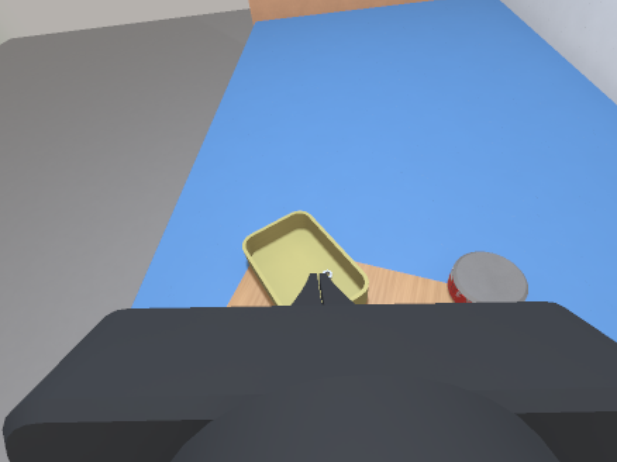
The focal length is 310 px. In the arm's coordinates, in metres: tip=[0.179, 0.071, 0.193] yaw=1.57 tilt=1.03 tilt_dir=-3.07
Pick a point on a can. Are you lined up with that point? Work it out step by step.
Can: at (486, 279)
Going straight down, the gripper lands at: (334, 397)
Offset right in the image ~ 0.198 m
Offset up in the image ~ 0.117 m
Image right, in the arm's axes = (cos(yaw), sin(yaw)) = (cos(1.57), sin(1.57)) = (0.001, 1.000)
Image up, in the arm's axes = (-sin(yaw), cos(yaw)) = (-1.000, 0.001)
Move = offset right * image right + offset up * image up = 0.198 * (0.001, 1.000) + 0.117 * (-1.000, 0.001) = (-0.117, 0.198) m
Goal = tip + move = (0.179, 0.071) + (-0.117, 0.198) = (0.062, 0.269) m
Distance to move = sqrt((-0.117)**2 + 0.198**2) = 0.230 m
Lined up (within 0.02 m)? 0.230 >= 0.02, so no
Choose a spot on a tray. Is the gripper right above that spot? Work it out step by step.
Tray: at (300, 257)
Going straight down, the gripper lands at: (334, 397)
Offset right in the image ~ -0.035 m
Offset up in the image ~ 0.196 m
Image right, in the arm's axes = (cos(yaw), sin(yaw)) = (cos(1.57), sin(1.57)) = (0.001, 1.000)
Image up, in the arm's axes = (-sin(yaw), cos(yaw)) = (-1.000, 0.001)
Move = offset right * image right + offset up * image up = -0.035 * (0.001, 1.000) + 0.196 * (-1.000, 0.001) = (-0.196, -0.035) m
Goal = tip + move = (0.179, 0.071) + (-0.196, -0.035) = (-0.017, 0.036) m
Distance to move = sqrt((-0.196)**2 + (-0.035)**2) = 0.199 m
Lined up (within 0.02 m)? 0.199 >= 0.02, so no
